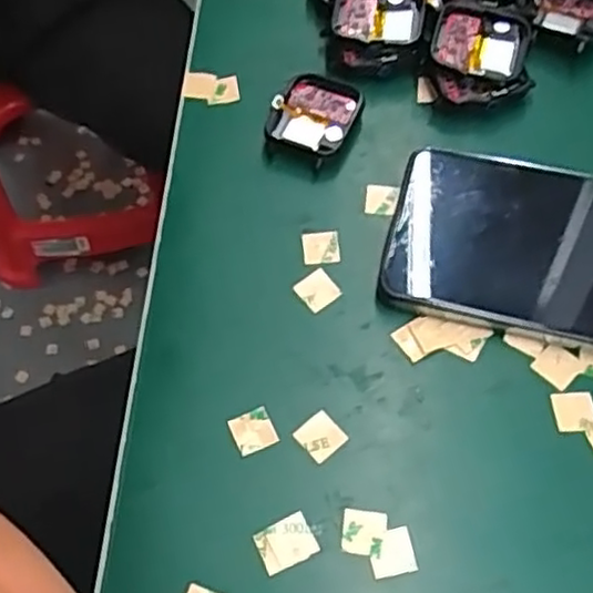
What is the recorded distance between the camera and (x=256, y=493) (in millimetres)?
278

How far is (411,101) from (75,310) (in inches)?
33.67

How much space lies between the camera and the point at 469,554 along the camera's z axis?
268 millimetres

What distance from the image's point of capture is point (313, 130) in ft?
1.14

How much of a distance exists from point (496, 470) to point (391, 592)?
0.195 ft

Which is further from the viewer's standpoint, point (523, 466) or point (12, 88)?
point (12, 88)

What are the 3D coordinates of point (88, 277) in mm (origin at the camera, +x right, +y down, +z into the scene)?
(-318, -28, 1144)

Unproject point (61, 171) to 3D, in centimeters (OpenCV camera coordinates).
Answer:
(-38.1, -20.3, 121.7)

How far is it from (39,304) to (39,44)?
504 millimetres

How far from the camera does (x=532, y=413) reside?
291 millimetres

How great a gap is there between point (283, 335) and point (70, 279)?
90.0 centimetres

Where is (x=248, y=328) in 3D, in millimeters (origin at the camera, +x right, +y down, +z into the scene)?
(-20, 13, 312)

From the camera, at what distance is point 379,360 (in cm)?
30.2

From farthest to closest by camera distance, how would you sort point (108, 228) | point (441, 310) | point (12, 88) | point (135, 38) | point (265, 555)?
point (108, 228) → point (12, 88) → point (135, 38) → point (441, 310) → point (265, 555)

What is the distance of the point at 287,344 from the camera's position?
1.008 feet

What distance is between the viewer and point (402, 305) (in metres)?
0.31

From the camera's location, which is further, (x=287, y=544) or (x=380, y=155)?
(x=380, y=155)

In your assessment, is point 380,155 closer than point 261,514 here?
No

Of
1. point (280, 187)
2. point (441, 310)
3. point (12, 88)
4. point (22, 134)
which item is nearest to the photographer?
point (441, 310)

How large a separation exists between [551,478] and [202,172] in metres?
0.20

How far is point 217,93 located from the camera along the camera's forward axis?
36.9 centimetres

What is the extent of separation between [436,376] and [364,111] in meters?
0.13

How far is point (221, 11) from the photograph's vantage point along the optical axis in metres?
0.39
